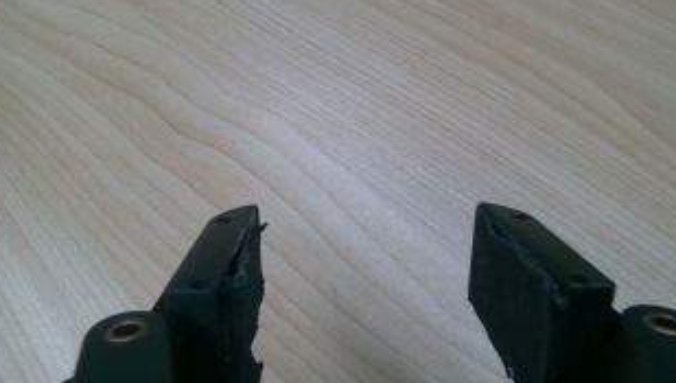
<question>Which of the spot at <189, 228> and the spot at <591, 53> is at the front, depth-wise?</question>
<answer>The spot at <189, 228></answer>
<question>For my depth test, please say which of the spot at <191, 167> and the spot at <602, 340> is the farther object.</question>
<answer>The spot at <191, 167></answer>
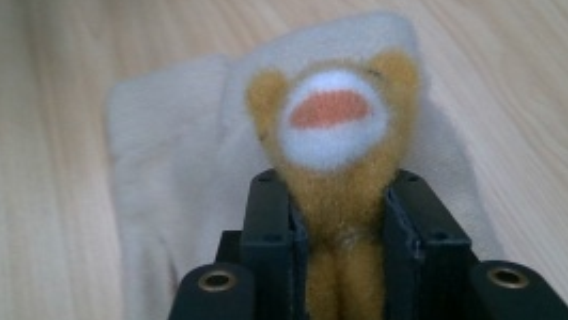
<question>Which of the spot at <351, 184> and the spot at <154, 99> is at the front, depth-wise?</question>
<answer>The spot at <351, 184></answer>
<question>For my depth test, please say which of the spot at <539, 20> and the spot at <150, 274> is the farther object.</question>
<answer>The spot at <539, 20></answer>
